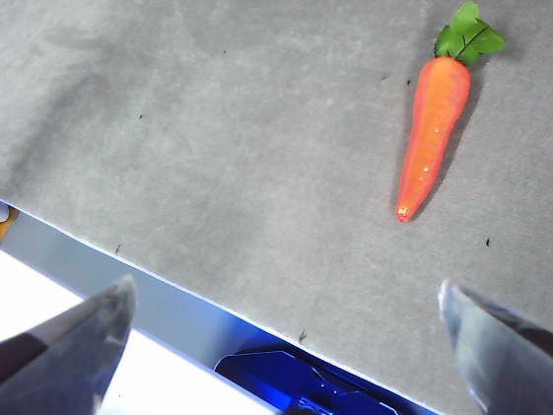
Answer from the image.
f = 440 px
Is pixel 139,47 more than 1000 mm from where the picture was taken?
no
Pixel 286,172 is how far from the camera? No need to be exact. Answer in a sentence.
Measured from the camera, pixel 286,172 is 423 mm away.
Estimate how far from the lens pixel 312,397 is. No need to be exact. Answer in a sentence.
Pixel 312,397 is at a depth of 949 mm.
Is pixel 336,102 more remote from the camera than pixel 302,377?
no
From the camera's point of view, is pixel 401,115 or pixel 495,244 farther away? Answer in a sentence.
Of pixel 495,244 and pixel 401,115, the camera is farther from pixel 401,115.
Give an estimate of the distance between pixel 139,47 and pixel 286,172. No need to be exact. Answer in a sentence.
Pixel 139,47 and pixel 286,172 sit about 286 mm from each other.
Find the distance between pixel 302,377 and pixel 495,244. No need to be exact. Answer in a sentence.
distance from pixel 302,377 to pixel 495,244 is roughly 748 mm
